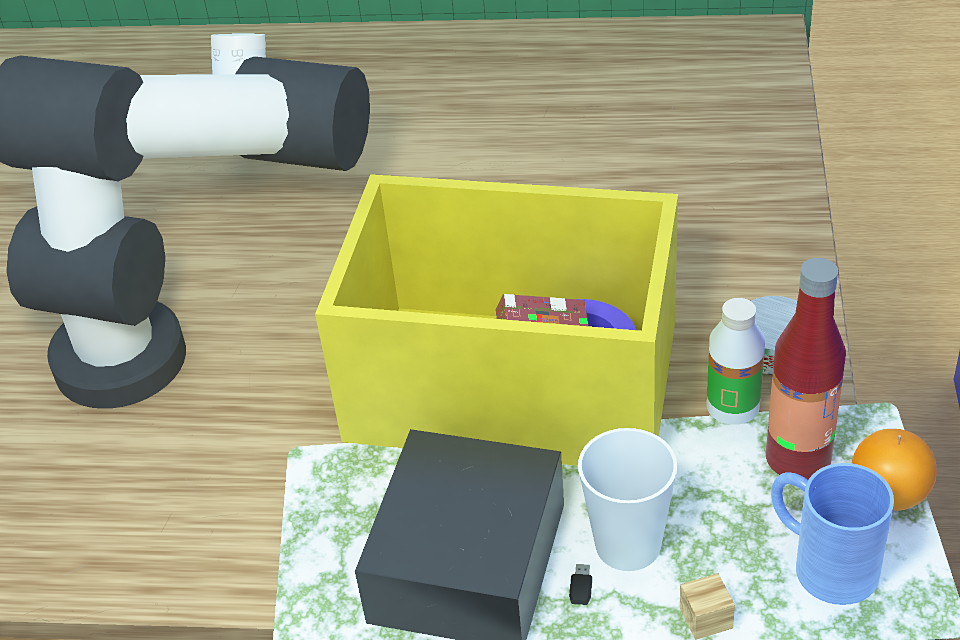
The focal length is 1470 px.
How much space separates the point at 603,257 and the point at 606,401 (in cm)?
19.0

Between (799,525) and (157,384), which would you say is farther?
(157,384)

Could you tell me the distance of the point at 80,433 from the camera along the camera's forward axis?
57.28 inches

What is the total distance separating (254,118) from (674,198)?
41.0cm

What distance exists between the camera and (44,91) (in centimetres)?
131.3

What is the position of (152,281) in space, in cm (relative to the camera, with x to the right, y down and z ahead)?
(-32.1, -3.8, 144.4)

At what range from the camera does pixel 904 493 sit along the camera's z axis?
1.270m

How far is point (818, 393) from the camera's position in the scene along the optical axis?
1.264m

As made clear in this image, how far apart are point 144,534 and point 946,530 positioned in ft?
4.167

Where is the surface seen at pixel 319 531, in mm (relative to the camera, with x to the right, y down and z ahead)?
(-146, 193, 1342)

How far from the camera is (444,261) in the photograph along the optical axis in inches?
58.54

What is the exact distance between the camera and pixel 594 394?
1.304m

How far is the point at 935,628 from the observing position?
122.0 cm

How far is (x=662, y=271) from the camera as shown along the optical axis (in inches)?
51.54

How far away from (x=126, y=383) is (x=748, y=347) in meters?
0.606

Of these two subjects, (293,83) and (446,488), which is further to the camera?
(293,83)

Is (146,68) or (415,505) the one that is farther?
(146,68)

